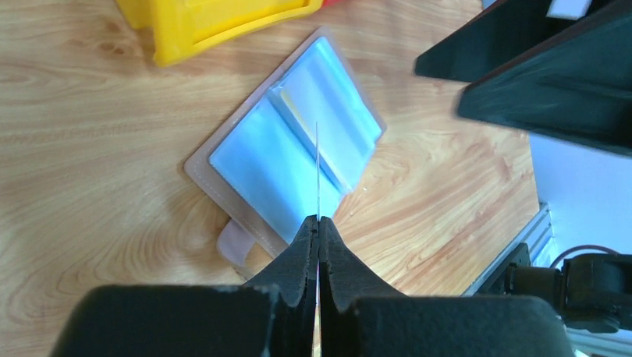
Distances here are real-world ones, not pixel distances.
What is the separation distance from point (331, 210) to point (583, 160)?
63.6 centimetres

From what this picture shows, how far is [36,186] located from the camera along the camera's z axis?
0.14m

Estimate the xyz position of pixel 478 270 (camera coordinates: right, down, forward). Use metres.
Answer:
(0.213, 0.120, 0.434)

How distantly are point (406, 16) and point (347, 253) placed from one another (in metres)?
0.34

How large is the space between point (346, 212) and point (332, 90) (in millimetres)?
95

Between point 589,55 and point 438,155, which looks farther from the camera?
point 438,155

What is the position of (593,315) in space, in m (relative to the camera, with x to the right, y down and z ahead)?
(0.318, 0.157, 0.374)

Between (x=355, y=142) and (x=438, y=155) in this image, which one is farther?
(x=438, y=155)

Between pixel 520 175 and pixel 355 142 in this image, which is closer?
pixel 355 142

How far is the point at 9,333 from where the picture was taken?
0.429ft

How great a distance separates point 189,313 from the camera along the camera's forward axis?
0.03 m

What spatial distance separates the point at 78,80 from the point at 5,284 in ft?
0.29

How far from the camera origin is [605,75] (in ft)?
0.46

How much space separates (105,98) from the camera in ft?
0.53

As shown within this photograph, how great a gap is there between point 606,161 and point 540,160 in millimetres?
106

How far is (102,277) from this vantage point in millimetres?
153

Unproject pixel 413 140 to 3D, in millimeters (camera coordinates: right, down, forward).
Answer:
(101, -39, 348)

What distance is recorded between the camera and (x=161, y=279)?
0.558 ft

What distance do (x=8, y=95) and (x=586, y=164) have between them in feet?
2.65

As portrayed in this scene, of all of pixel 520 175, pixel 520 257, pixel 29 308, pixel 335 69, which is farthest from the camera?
pixel 520 175

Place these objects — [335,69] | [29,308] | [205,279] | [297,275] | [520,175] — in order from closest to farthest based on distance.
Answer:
[297,275] → [29,308] → [205,279] → [335,69] → [520,175]

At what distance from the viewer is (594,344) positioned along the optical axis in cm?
57.5

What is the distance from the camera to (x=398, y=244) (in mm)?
314
